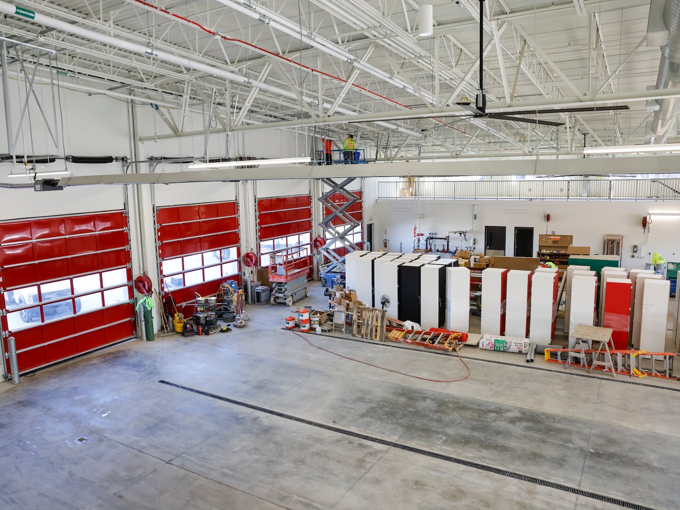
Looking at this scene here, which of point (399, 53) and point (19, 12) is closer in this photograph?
point (19, 12)

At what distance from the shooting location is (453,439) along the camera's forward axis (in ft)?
27.8

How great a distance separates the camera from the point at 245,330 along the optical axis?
14885mm

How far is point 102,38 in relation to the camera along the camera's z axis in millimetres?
7092

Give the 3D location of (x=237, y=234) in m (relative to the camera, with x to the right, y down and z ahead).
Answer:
(-3.89, -0.77, 18.25)

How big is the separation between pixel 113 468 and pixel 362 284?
935 centimetres

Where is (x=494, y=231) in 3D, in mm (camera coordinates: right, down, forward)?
(7918, -1202, 25038)

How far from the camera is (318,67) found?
9975mm

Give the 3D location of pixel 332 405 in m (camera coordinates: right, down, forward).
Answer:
(-0.16, 3.04, 9.80)

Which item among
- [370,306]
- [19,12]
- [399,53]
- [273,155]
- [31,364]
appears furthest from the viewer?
[273,155]

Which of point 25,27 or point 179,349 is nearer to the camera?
point 25,27

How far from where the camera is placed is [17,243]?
11380 mm

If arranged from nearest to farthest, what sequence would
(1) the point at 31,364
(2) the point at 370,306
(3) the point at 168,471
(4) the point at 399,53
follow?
(3) the point at 168,471
(4) the point at 399,53
(1) the point at 31,364
(2) the point at 370,306

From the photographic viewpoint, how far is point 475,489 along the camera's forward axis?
7135mm

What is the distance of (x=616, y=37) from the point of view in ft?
34.6

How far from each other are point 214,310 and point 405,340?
6199 mm

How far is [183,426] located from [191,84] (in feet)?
30.4

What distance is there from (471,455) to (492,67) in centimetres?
1005

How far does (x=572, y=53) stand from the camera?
11784mm

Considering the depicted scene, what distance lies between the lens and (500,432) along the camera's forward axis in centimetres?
871

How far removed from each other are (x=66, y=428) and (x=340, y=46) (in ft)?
29.5

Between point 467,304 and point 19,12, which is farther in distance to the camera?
point 467,304

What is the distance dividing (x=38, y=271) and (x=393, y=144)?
21.2 meters
